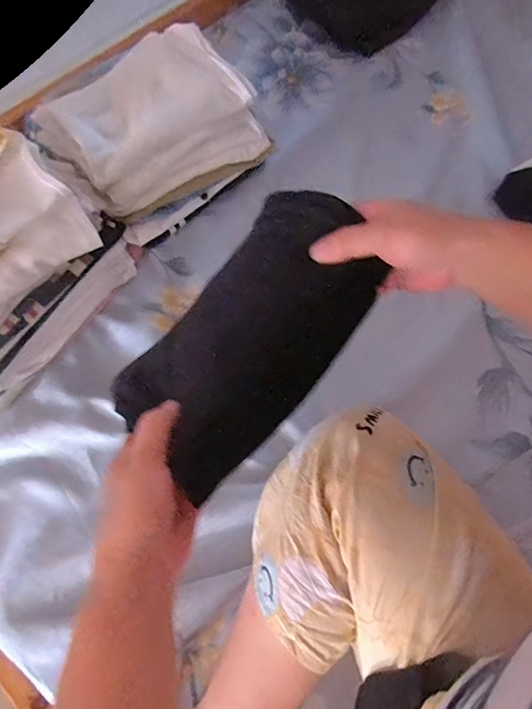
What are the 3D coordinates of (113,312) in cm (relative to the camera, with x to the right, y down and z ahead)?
(-21.8, -6.0, 64.2)

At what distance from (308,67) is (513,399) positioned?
67.3cm

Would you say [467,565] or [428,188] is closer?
[467,565]

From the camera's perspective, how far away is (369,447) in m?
0.450

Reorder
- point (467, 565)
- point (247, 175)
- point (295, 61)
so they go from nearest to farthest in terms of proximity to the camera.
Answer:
point (467, 565), point (247, 175), point (295, 61)

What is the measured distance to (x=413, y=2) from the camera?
32.99 inches

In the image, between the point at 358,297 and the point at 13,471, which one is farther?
the point at 13,471

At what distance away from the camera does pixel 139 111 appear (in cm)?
58.2

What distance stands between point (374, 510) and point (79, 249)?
0.433 m

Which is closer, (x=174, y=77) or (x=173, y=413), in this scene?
(x=173, y=413)

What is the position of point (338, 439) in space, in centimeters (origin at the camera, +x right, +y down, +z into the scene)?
(7.6, 8.9, 46.9)

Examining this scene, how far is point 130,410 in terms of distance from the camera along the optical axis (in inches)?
13.33

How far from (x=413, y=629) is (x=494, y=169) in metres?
0.712

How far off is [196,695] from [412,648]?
24.3 cm

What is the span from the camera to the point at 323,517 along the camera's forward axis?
436mm

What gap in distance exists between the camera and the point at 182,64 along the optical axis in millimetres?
591

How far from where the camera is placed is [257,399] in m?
0.355

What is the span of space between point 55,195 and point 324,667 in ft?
1.867

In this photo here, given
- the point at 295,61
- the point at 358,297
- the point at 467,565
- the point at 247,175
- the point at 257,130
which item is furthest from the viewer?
the point at 295,61

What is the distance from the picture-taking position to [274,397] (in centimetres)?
35.8

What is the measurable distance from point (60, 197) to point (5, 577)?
433 mm

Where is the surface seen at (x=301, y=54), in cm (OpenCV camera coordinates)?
(6.5, -55.1, 82.6)

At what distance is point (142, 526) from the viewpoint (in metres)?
0.267
